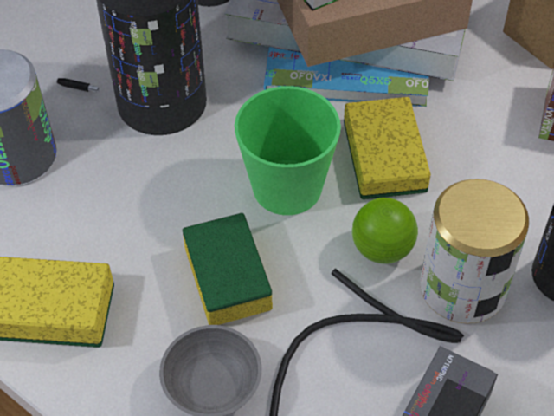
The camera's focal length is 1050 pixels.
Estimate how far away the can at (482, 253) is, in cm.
81.0
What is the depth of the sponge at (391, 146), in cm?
94.9
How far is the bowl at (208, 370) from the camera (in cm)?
83.2
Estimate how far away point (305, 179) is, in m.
0.892
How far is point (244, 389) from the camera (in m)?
0.834
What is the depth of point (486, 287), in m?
0.828
